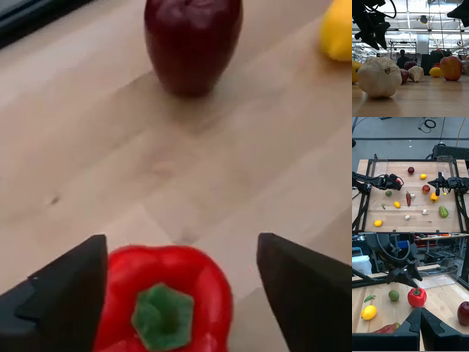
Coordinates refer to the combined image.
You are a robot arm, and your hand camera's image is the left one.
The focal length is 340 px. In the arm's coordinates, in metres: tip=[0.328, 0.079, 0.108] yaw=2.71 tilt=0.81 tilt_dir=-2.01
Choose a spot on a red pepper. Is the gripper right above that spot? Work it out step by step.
Red pepper: pixel (162, 316)
Where the gripper would land: (171, 284)
Error right in the image ≈ -0.004 m
Error up in the image ≈ -0.014 m
Image right, in the arm's axes = (cos(yaw), sin(yaw)) = (cos(2.71), sin(2.71)) = (-0.908, 0.418)
Image up, in the arm's axes = (-sin(yaw), cos(yaw)) = (-0.418, -0.908)
Move = error right × image right + error up × image up = -0.004 × (-0.908, 0.418) + (-0.014) × (-0.418, -0.908) = (0.009, 0.011) m
Target = tip + move = (0.328, 0.079) + (0.009, 0.011) = (0.337, 0.090) m
Length of the move = √(0.009² + 0.011²) = 0.014 m
Lined up (within 0.02 m)? 0.014 < 0.02, so yes
